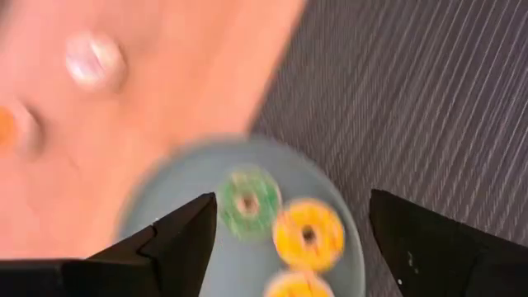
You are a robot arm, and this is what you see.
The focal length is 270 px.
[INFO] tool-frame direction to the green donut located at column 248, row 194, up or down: down
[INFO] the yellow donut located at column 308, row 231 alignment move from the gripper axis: right: 2 centimetres; down: 6 centimetres
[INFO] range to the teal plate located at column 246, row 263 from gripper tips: 13 centimetres
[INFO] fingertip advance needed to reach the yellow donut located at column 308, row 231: 6 centimetres
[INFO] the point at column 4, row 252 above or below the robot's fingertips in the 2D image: below
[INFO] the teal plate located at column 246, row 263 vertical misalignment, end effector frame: down: 10 centimetres
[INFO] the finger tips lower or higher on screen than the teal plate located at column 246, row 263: higher
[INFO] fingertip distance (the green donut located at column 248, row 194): 10 centimetres
